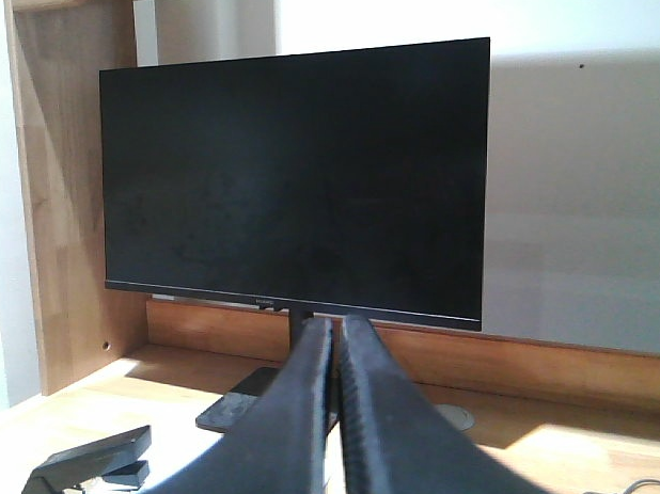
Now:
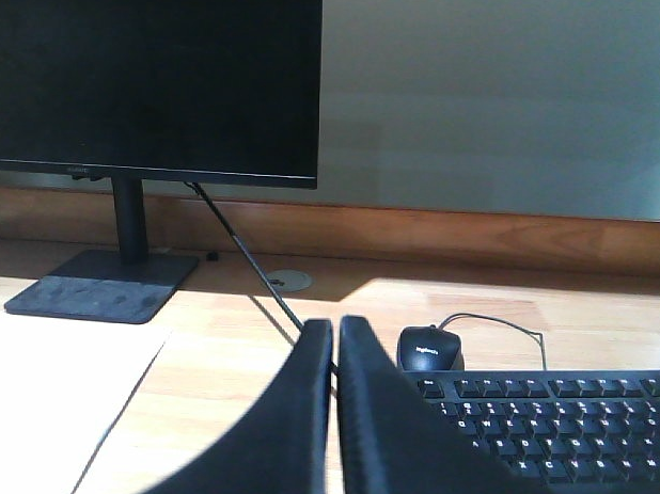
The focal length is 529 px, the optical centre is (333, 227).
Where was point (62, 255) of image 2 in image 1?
[242, 371]
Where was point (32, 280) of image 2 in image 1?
[217, 395]
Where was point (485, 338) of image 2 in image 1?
out of view
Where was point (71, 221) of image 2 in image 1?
[250, 338]
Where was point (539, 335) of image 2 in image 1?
out of view
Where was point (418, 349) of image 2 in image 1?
out of view
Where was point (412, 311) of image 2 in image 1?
[590, 470]
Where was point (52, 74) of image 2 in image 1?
[252, 221]
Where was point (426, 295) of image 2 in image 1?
[606, 451]
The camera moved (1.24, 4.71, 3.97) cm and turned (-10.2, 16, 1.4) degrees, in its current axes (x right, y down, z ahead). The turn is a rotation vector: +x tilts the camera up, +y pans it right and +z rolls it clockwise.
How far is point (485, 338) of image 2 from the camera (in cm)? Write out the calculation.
In image 1: out of view, so can't triangulate
Estimated depth ≈ 59.5 cm
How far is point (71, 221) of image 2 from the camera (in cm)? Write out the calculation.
In image 1: (250, 338)
Lens distortion: small
Without the rotation = (250, 338) rotated by (10.2, -16, -1.4) degrees = (93, 251)
Shift in y = 251 - 221 = 30 px
Pixels from centre = 251 - 227 = 24 px
Depth = (focal length * move down - pixels from centre * move ahead) / shift = (529 * 4.71 - 24 * 3.97) / 30 = (2491.59 - 95.28) / 30 = 2396.31 / 30 = 79.9 cm
